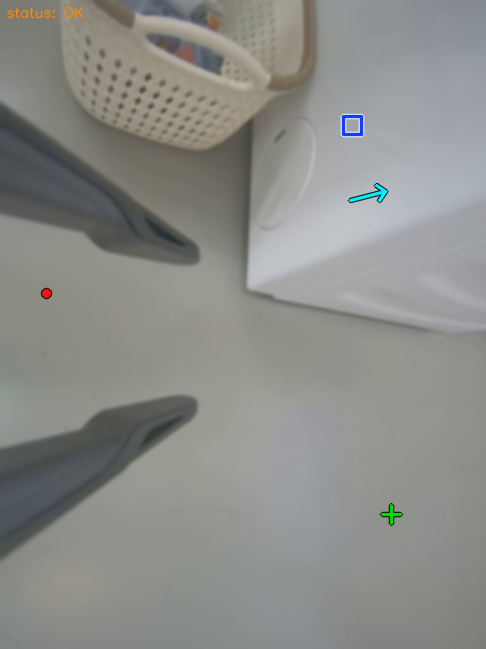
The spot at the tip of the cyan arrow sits 0.22m from the camera.
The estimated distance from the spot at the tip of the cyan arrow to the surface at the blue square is 0.07m.
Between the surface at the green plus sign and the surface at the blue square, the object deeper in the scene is the surface at the green plus sign.
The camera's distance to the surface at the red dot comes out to 0.29m.
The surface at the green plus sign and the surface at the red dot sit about 0.54m from each other.
